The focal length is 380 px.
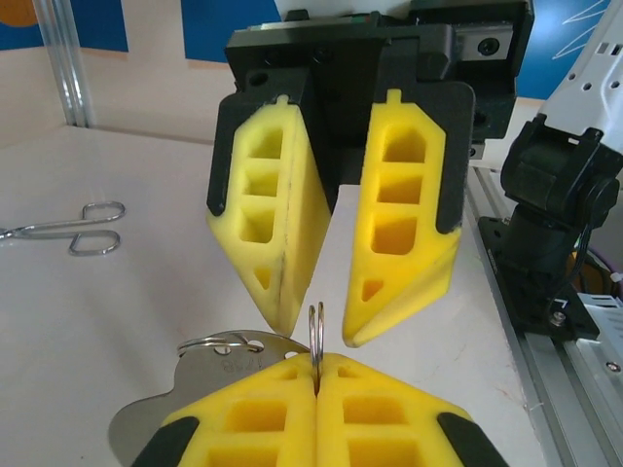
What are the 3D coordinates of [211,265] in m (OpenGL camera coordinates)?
(-0.099, -0.032, -0.377)

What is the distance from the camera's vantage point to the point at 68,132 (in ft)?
2.19

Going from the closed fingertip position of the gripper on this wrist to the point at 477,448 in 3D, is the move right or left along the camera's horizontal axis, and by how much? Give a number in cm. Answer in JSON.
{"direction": "right", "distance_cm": 2.3}

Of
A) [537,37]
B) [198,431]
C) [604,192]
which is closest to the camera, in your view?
[198,431]

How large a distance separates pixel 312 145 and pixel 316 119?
1.1cm

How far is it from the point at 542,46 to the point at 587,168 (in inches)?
14.45

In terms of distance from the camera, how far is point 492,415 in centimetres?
25.8

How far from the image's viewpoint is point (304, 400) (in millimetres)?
70

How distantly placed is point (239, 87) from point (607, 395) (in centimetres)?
33.1

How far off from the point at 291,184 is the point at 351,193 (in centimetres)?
44.5

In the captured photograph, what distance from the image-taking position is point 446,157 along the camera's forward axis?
0.09 meters

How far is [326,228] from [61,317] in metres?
0.27

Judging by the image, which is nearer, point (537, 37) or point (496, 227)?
point (496, 227)

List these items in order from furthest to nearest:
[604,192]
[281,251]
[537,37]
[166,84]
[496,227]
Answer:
[166,84] → [537,37] → [496,227] → [604,192] → [281,251]

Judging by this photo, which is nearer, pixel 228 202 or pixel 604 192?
pixel 228 202

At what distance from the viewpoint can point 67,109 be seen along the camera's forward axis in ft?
2.44

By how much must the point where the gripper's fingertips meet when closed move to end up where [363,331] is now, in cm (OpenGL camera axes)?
(1.1, 1.1, 0.0)

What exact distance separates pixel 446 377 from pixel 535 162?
0.20 m

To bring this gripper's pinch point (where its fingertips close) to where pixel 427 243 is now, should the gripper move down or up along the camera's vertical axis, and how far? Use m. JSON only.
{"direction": "up", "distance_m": 0.032}

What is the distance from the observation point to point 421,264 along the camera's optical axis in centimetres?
9.1

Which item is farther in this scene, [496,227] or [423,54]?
[496,227]

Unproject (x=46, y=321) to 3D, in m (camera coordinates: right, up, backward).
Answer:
(-0.210, -0.070, -0.299)

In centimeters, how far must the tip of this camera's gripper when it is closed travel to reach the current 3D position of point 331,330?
22.7

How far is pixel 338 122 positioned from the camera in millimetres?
138

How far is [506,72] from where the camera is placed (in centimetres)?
12.2

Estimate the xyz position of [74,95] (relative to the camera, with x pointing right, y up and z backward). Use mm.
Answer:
(-461, 266, -735)

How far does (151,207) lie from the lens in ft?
1.52
